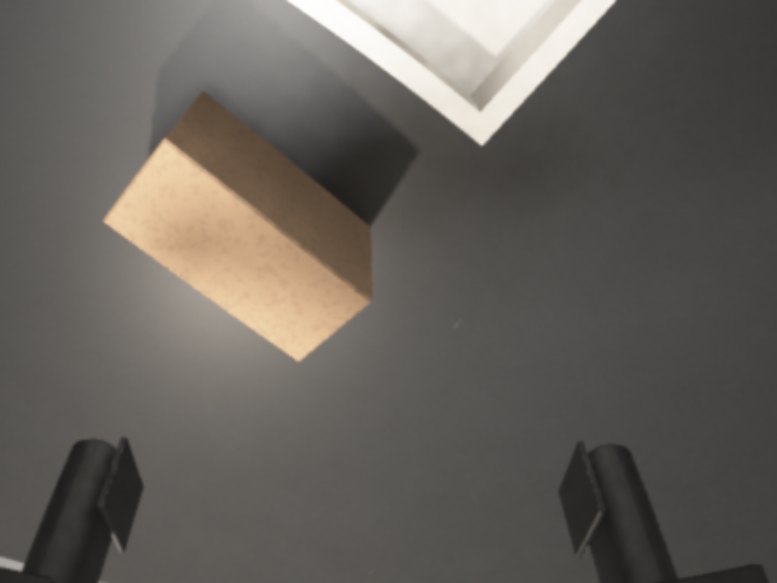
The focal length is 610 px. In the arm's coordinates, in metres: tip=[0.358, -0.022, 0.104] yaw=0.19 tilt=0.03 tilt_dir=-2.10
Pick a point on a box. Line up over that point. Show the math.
Box: pixel (248, 230)
Spot straight below the gripper: (358, 171)
Gap right in the picture ≈ -0.032 m
Gap up in the picture ≈ 0.002 m
Picture right, in the arm's axes = (cos(yaw), sin(yaw)) = (cos(0.19), sin(0.19)) = (0.982, 0.189)
Picture up, in the arm's axes = (-sin(yaw), cos(yaw)) = (-0.189, 0.982)
Move = gap right · picture right + gap up · picture up = -0.032 · (0.982, 0.189) + 0.002 · (-0.189, 0.982) = (-0.032, -0.004) m
Goal = tip + move = (0.358, -0.022) + (-0.032, -0.004) = (0.326, -0.026) m
Length of the move = √((-0.032)² + (-0.004)²) = 0.032 m
Lined up before the move (within 0.02 m)? 0.032 ≥ 0.02, so no
